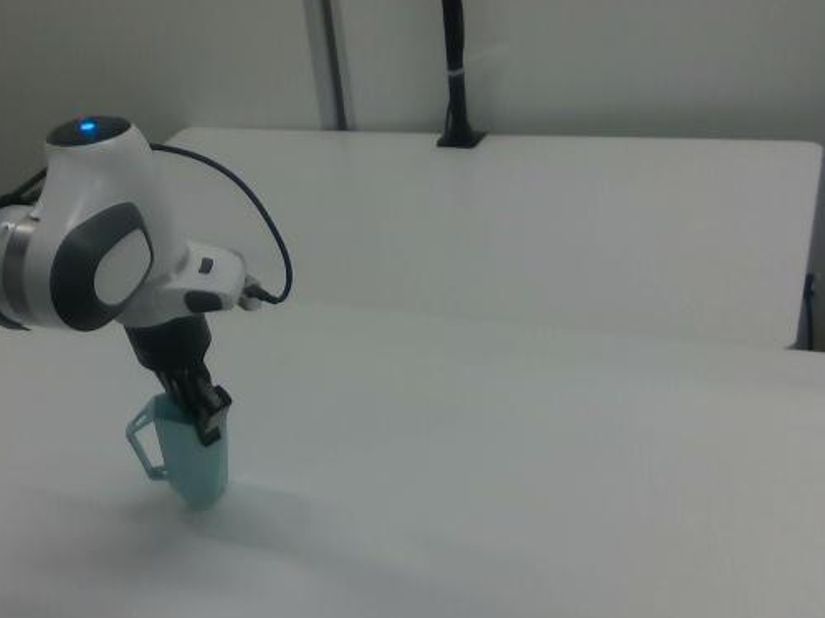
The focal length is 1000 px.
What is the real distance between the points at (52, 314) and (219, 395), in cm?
22.0
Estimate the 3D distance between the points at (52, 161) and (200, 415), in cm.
29.2
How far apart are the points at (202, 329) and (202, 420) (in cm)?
9.6
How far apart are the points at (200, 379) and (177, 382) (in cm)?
2.6
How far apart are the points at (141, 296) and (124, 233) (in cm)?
9.5
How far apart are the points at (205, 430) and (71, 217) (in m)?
0.314
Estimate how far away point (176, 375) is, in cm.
95.4
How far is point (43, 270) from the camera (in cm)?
74.8
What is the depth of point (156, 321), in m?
0.882
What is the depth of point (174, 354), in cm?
91.6
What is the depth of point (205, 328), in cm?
93.9
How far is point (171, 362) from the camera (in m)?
0.921
